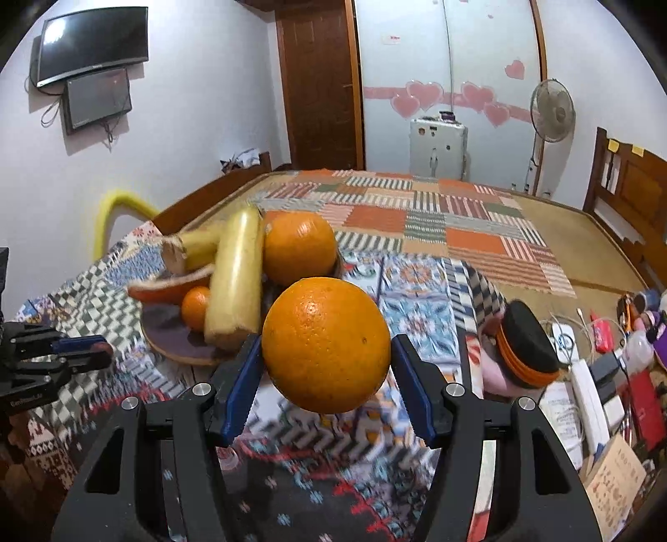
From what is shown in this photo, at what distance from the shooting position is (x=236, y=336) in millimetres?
141

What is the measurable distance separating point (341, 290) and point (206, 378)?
124mm

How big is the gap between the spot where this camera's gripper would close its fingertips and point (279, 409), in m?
0.06

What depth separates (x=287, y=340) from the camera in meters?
0.10

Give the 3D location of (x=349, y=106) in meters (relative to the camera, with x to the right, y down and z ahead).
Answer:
(0.237, -1.695, 2.170)

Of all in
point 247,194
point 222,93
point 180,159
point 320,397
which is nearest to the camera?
point 320,397

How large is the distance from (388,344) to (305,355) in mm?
39

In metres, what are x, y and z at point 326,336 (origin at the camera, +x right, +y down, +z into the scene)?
(0.000, 0.023, 0.099)

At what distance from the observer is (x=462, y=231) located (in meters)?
0.69

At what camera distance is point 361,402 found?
0.10m

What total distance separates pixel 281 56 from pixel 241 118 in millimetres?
986

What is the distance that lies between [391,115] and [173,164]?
1612mm

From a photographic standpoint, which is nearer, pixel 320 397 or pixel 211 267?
pixel 320 397

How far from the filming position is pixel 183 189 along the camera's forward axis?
1.49 meters

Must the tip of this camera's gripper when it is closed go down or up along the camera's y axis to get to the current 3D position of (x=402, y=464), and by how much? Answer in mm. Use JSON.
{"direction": "down", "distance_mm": 67}

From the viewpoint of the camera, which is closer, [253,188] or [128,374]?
[128,374]

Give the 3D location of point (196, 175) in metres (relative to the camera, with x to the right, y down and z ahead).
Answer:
(-0.923, -0.724, 1.578)

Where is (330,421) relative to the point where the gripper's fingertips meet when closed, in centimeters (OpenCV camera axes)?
(0.2, 5.0, 0.8)

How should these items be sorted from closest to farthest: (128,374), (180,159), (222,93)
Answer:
1. (128,374)
2. (180,159)
3. (222,93)

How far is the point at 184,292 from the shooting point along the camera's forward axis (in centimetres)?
18.8

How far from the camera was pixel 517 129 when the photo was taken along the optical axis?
1.31 metres

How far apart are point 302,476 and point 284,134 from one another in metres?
3.03

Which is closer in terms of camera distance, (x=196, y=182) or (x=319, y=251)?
(x=319, y=251)

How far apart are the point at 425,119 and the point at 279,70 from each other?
1808 millimetres

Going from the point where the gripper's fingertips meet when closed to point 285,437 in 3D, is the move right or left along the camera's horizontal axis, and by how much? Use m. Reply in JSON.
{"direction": "left", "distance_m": 0.025}

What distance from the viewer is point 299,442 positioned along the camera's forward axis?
12.7 centimetres

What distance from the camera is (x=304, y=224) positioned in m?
0.20
